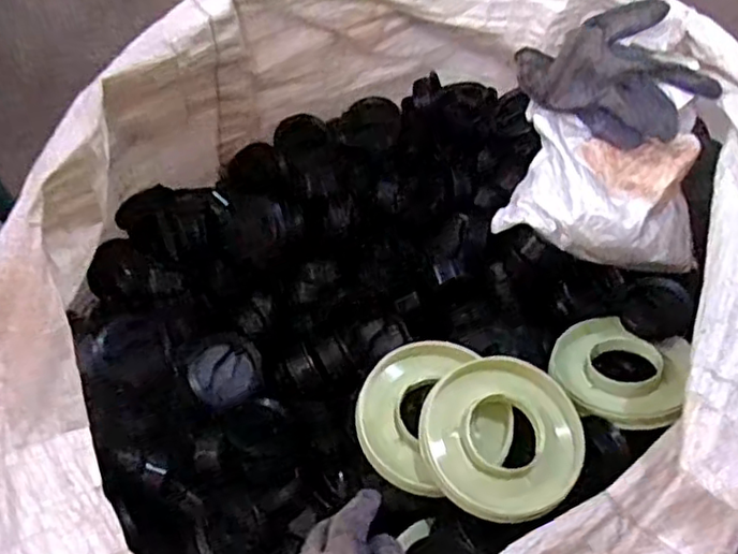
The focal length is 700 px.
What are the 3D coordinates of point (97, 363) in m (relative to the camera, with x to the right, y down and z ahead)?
(-0.248, 0.079, 0.642)

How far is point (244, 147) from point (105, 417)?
32.8 centimetres

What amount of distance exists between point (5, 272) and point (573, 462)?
0.455m

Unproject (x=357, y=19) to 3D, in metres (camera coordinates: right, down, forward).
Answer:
(-0.011, -0.247, 0.676)

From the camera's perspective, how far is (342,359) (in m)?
0.650

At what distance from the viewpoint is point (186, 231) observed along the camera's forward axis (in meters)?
0.693

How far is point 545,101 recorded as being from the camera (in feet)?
2.320

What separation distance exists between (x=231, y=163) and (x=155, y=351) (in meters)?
0.246

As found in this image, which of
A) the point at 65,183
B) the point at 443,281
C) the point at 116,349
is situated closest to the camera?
the point at 65,183

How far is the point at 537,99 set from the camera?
2.323ft

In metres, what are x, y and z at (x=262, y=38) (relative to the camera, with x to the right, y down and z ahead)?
(-0.100, -0.224, 0.661)

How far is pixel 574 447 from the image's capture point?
569mm

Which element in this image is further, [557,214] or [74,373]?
[557,214]

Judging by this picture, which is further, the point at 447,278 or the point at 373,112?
the point at 373,112

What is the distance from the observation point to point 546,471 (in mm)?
557

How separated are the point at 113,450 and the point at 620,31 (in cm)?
60.1

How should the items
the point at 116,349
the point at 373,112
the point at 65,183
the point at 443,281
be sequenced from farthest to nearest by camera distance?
the point at 373,112, the point at 443,281, the point at 116,349, the point at 65,183

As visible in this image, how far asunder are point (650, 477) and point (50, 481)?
45.7cm

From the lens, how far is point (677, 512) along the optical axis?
44.1 centimetres

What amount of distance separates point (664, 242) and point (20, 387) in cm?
58.3

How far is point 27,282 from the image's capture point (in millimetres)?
514

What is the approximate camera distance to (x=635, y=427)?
57.6cm

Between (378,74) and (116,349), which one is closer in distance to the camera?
(116,349)
